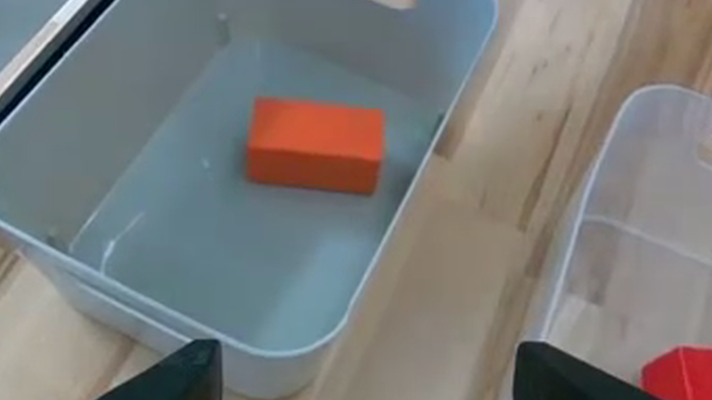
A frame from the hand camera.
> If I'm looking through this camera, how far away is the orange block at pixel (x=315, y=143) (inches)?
About 12.1in.
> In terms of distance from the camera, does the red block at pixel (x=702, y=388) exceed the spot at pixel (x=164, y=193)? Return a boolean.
False
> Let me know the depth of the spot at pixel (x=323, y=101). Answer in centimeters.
About 35.8cm.
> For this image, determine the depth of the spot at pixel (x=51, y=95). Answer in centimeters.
About 25.0cm.
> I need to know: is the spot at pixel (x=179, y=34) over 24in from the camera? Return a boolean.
False
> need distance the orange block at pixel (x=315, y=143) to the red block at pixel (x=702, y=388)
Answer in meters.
About 0.188m.
